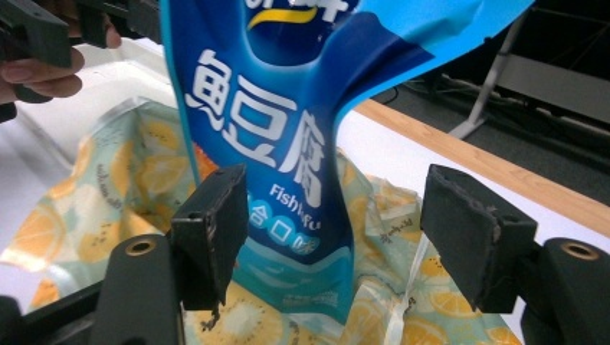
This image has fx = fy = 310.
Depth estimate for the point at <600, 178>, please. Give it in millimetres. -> Approximately 1362 mm.
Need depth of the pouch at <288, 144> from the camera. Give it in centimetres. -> It's roughly 15.2 cm from the lens.
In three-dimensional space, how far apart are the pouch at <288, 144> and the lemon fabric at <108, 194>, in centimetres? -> Somewhere around 11.5 cm.
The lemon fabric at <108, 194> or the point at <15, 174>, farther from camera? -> The point at <15, 174> is deeper.
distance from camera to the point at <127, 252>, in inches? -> Roughly 2.5 in.
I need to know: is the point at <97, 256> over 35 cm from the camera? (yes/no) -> No.
